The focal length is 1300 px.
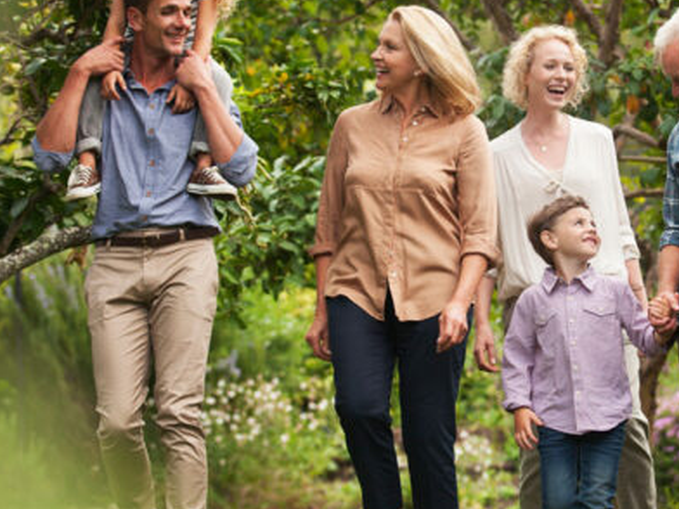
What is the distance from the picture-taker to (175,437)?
4365 millimetres

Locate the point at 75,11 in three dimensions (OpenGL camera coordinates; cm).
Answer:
(-106, 98, -533)

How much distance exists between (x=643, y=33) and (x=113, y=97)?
3.55 meters

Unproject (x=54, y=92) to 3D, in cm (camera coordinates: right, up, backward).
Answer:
(-116, 67, -543)

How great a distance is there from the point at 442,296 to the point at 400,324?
0.58 feet

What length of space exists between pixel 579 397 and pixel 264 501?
936 cm

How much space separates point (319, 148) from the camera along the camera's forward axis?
792 centimetres

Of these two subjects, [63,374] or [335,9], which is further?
[63,374]

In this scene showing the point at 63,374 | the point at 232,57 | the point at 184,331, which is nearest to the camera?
the point at 184,331

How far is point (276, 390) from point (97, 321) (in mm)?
10034

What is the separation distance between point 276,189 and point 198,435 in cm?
244

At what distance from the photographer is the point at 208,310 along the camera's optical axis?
4435 millimetres

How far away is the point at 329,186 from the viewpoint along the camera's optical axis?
4.82 meters

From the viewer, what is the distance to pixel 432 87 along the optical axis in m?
4.78

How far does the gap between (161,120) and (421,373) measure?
125 cm

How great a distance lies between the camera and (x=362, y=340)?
4548 mm

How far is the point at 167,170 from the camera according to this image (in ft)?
14.6

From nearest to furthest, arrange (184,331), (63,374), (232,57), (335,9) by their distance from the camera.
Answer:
(184,331) → (232,57) → (335,9) → (63,374)

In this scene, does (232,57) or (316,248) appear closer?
(316,248)

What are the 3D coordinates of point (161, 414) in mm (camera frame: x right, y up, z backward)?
(-577, -523, -4377)

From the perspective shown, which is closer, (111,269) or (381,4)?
(111,269)

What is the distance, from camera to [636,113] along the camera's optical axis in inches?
284

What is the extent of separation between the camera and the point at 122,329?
435 centimetres
